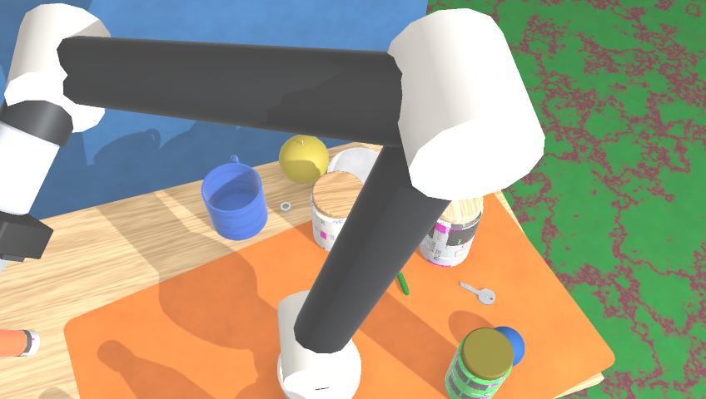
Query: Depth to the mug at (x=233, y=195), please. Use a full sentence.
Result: Seen from the camera, the mug at (x=233, y=195) lies at a depth of 100.6 cm.
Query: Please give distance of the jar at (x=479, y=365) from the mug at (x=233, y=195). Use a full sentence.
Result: As the crow flies, the jar at (x=479, y=365) to the mug at (x=233, y=195) is 49.9 cm.
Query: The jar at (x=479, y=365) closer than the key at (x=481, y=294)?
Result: yes
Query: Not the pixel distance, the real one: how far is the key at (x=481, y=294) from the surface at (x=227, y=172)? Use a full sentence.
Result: A straight line from the key at (x=481, y=294) to the surface at (x=227, y=172) would be 43.7 cm long.
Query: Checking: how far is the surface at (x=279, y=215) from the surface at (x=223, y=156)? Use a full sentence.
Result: The distance separating the surface at (x=279, y=215) and the surface at (x=223, y=156) is roughly 39.9 cm.
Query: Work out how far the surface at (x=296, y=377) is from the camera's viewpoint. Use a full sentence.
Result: The surface at (x=296, y=377) is at a depth of 69.8 cm.
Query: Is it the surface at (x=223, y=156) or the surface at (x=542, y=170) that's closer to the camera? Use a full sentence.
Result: In the comparison between the surface at (x=223, y=156) and the surface at (x=542, y=170), the closer to the camera is the surface at (x=223, y=156).
